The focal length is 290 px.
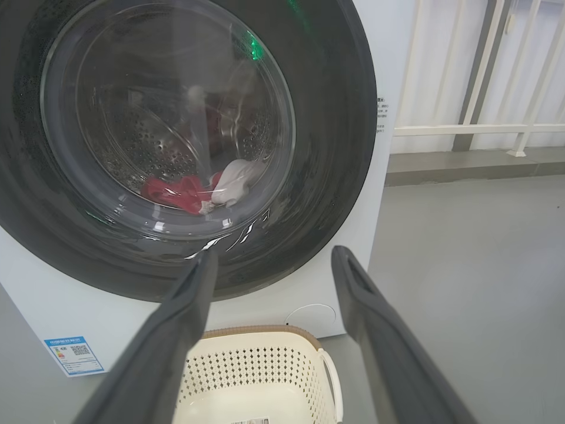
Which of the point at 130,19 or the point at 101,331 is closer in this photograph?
the point at 130,19

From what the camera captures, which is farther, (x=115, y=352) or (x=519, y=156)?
(x=519, y=156)

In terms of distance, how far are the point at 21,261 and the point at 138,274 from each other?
0.162 meters

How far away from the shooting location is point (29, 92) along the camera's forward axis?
1.014 feet

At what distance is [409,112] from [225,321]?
1.260 m

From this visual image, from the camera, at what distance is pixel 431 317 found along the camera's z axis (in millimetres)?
687

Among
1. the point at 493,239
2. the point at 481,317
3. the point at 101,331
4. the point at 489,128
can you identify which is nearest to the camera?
the point at 101,331

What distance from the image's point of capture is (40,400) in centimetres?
46.8

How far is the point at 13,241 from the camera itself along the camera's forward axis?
0.378 metres

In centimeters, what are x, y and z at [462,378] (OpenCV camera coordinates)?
(36.8, 33.9, 55.3)

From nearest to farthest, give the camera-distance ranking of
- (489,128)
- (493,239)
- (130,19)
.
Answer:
(130,19)
(493,239)
(489,128)

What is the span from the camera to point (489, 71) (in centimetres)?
125.2

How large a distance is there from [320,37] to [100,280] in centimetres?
41.9

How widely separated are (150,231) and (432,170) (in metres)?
1.269

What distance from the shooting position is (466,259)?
887 mm

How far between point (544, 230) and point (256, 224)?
1.166 m

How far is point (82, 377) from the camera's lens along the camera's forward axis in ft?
1.689

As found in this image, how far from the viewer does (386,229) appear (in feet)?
3.326

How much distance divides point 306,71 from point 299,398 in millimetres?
533

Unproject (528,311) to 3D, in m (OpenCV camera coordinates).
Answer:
(0.650, 0.261, 0.718)

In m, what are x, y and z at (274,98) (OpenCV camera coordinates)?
(-0.010, -0.153, 0.394)

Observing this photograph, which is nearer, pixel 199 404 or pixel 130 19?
pixel 130 19

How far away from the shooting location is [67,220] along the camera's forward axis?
1.223 ft
